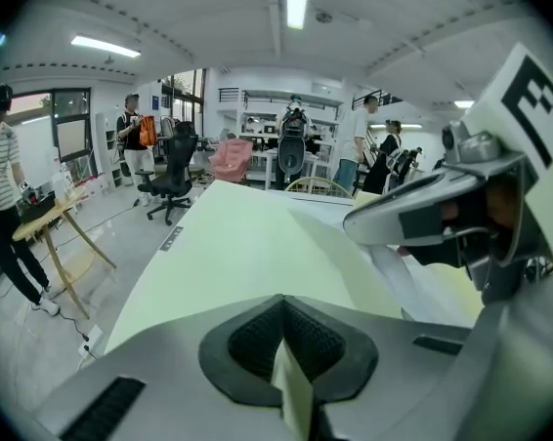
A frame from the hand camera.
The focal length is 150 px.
<question>How far away does the surface at [168, 130] sit from the point where this was shot in centimeters?</question>
<answer>369</answer>
<question>The surface at [247, 151]: less than 200 centimetres from camera? Return a boolean.</question>
<answer>False</answer>
<question>how far is the surface at [168, 130] from the surface at [334, 106] in real life
(in centimeters)</question>
<answer>480</answer>
